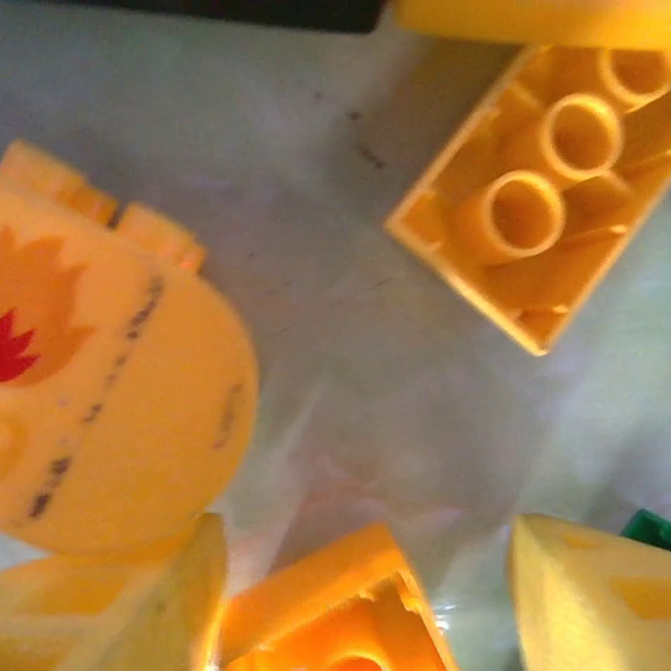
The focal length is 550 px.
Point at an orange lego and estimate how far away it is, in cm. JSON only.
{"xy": [529, 206], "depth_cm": 8.6}
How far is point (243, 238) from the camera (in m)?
0.099
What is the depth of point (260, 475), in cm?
10.1
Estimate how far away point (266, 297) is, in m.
0.100
